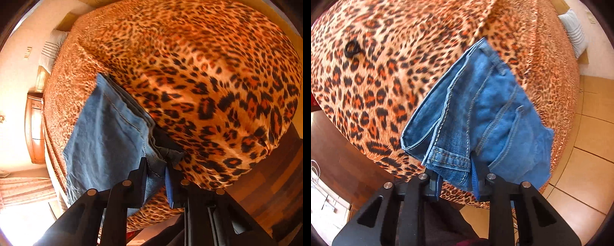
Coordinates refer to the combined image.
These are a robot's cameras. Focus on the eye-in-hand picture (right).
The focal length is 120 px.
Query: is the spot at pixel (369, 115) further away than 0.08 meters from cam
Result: Yes
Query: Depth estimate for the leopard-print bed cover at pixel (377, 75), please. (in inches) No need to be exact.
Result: Approximately 5 inches
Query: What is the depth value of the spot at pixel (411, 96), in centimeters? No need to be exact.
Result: Approximately 15 centimeters
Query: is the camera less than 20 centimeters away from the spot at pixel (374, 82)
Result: Yes
